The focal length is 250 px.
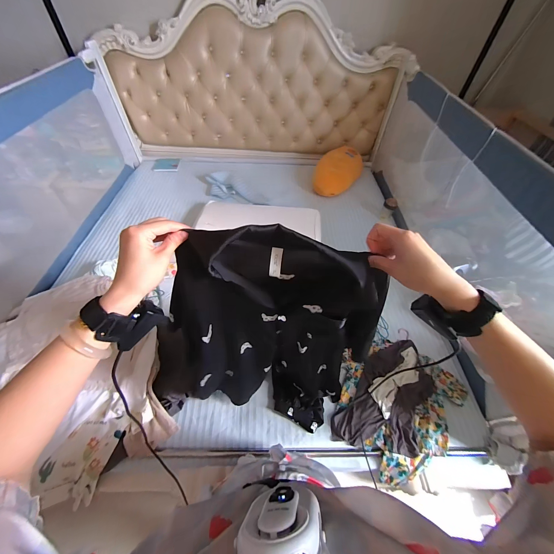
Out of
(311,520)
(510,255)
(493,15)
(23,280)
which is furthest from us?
(23,280)

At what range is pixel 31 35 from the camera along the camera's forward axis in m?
1.528

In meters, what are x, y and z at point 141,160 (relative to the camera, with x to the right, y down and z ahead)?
(-0.980, -0.841, 1.787)

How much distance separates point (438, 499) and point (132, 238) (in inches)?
43.77

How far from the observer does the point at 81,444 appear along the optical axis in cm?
72.4

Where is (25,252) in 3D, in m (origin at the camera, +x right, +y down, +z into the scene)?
(-1.713, -0.168, 1.689)

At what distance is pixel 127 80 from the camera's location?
150.4 centimetres

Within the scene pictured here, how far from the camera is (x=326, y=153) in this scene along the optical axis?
70.84 inches

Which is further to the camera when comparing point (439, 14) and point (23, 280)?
point (23, 280)

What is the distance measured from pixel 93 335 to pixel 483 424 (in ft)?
3.909

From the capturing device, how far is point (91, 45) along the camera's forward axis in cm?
131.4

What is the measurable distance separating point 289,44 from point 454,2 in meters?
1.003

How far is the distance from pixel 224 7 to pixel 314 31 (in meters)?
0.497

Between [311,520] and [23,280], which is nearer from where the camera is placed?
[311,520]

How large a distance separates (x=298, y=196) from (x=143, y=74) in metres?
1.181

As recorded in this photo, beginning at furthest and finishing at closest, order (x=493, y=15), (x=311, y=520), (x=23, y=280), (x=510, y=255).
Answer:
(x=23, y=280)
(x=493, y=15)
(x=510, y=255)
(x=311, y=520)

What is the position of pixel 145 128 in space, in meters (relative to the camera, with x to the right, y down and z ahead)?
(-0.894, -1.009, 1.686)

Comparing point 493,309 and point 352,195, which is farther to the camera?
point 352,195

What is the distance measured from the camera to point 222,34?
1385 mm

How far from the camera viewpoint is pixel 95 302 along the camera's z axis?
0.296 m

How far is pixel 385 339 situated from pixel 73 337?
1.036 m

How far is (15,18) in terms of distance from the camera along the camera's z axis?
147.1 cm

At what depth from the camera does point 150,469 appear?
0.754 meters
